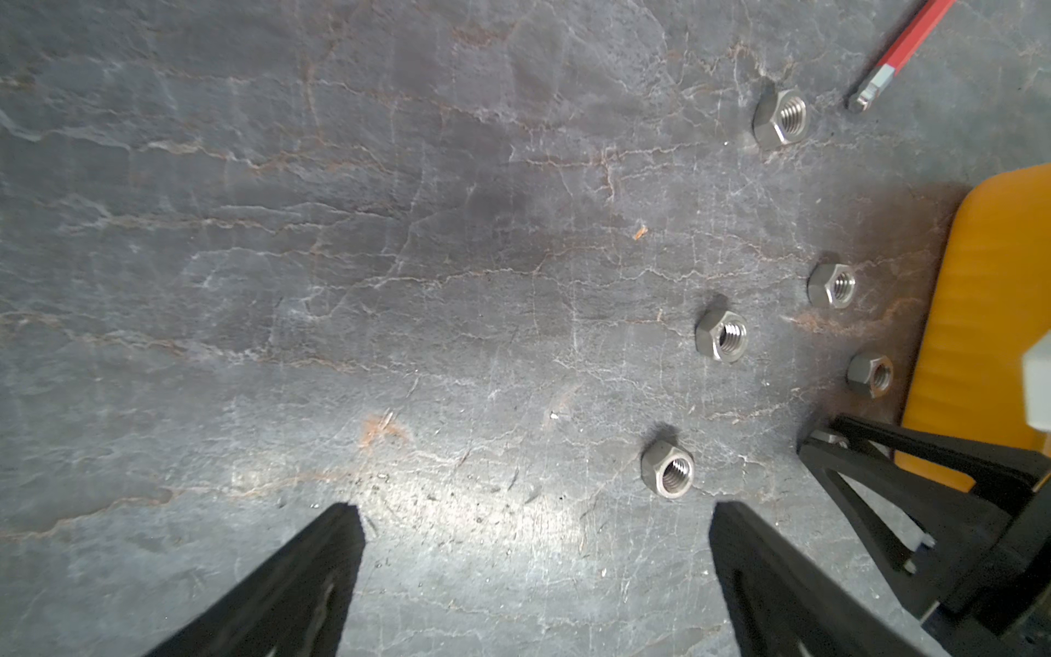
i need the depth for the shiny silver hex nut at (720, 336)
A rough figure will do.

around 8 in

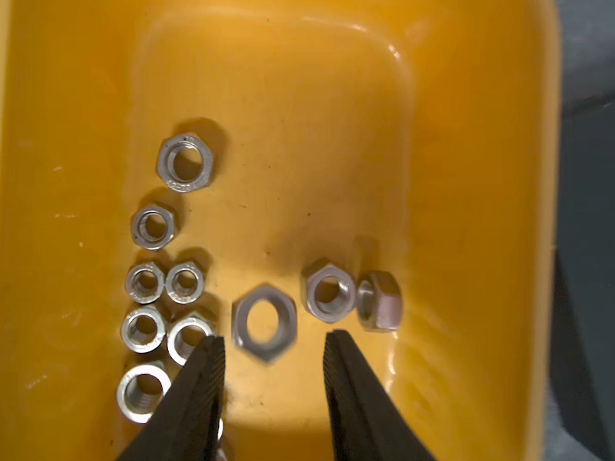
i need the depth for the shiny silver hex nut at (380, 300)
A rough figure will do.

around 5 in

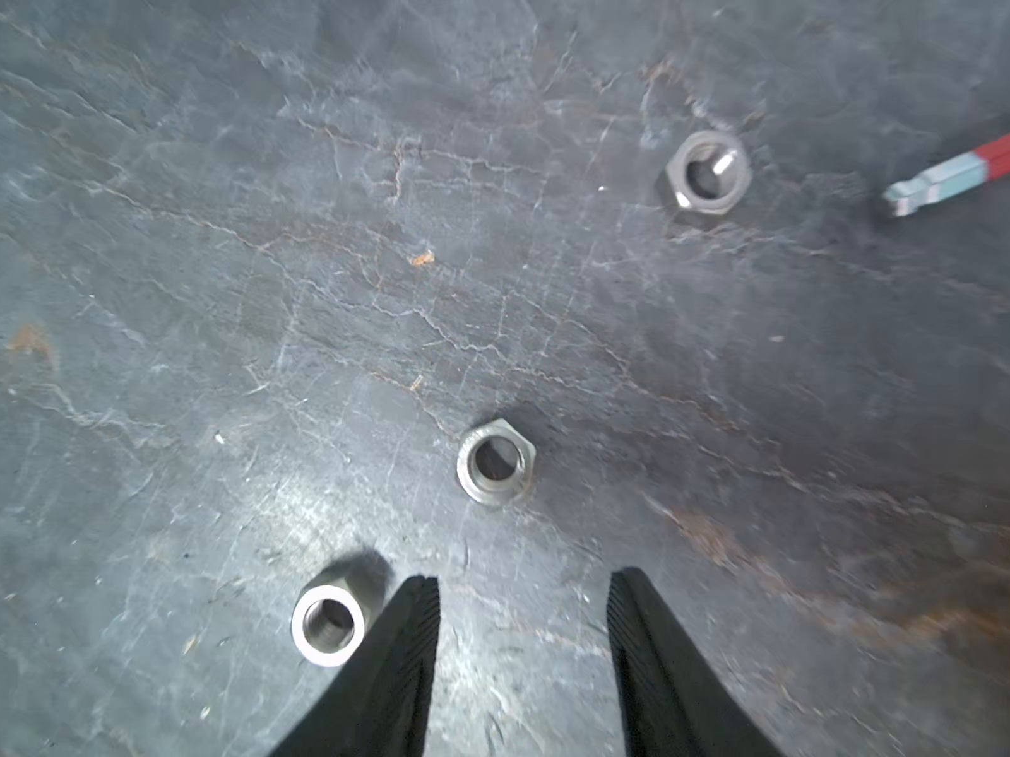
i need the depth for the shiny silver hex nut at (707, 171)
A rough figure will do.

around 5 in

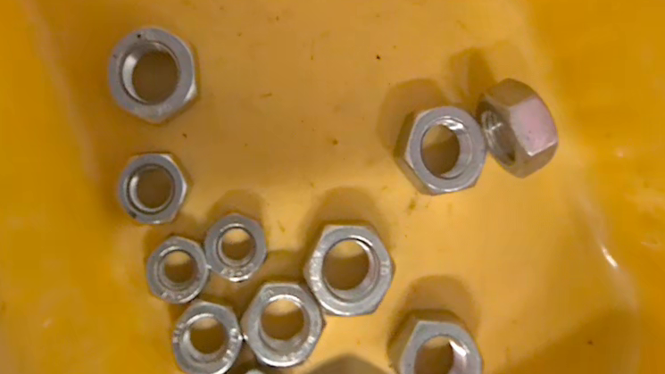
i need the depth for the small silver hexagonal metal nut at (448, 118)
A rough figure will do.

around 7 in

